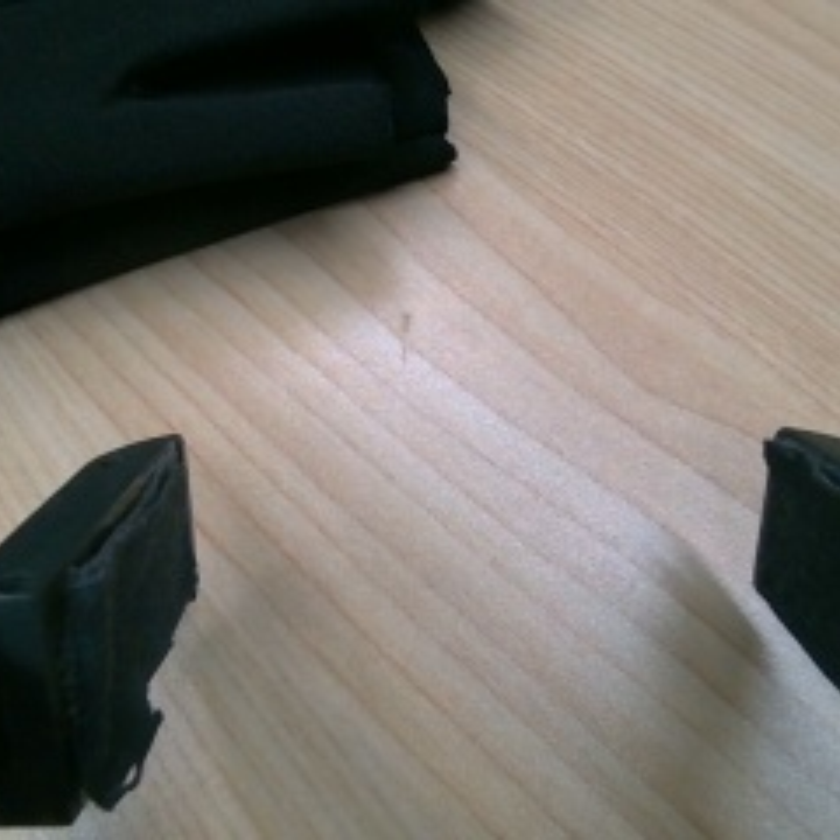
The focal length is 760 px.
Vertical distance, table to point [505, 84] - 0.000 m
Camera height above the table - 0.107 m
